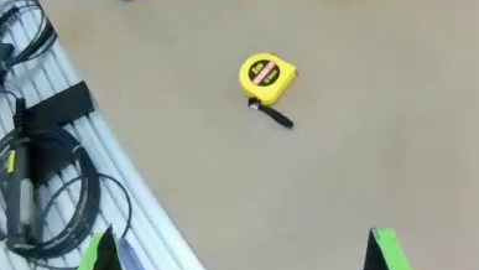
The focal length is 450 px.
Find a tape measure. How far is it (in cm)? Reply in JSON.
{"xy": [266, 76], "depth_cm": 54.2}
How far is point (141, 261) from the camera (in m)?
0.62
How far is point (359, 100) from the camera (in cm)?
53.5
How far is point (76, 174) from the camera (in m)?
0.69
